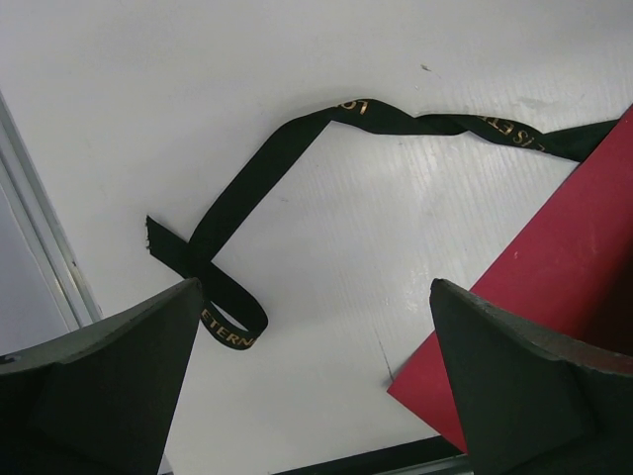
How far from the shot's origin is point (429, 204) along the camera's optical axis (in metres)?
0.27

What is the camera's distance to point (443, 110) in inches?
10.23

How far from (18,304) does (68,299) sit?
0.04m

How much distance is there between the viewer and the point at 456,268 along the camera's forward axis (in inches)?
11.07

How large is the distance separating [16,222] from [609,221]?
44.8 cm

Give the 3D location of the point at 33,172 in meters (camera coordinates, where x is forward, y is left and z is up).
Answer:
(0.296, 0.220, 0.055)

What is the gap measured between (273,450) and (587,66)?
366mm

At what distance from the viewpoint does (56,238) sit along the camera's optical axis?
309 millimetres

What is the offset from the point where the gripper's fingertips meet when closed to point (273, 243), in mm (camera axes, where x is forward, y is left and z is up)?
(139, 32, 17)

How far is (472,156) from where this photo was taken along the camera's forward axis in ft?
0.87

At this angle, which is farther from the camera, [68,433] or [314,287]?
[314,287]

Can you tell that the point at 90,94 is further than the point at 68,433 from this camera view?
Yes

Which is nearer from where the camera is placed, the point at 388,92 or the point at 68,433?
the point at 68,433

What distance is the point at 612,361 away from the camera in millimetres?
70

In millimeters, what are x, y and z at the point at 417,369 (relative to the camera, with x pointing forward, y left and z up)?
(299, -77, -97)

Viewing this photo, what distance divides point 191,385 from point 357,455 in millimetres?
150

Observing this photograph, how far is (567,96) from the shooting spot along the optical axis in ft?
0.83

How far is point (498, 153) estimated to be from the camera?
26.3 centimetres

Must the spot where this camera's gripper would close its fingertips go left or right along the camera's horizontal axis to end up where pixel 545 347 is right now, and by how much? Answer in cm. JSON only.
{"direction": "right", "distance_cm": 4.9}

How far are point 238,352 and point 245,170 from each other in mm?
143

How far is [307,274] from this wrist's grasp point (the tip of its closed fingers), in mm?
142

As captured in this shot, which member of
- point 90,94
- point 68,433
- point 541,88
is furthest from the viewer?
point 90,94

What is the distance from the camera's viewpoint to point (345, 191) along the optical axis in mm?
276

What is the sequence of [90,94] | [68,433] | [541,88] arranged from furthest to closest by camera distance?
[90,94] > [541,88] > [68,433]

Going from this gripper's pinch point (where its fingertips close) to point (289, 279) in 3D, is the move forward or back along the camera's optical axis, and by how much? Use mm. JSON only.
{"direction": "forward", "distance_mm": 144}

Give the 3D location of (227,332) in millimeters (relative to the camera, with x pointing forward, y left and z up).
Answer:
(269, 63, -61)

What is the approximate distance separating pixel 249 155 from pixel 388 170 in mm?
98
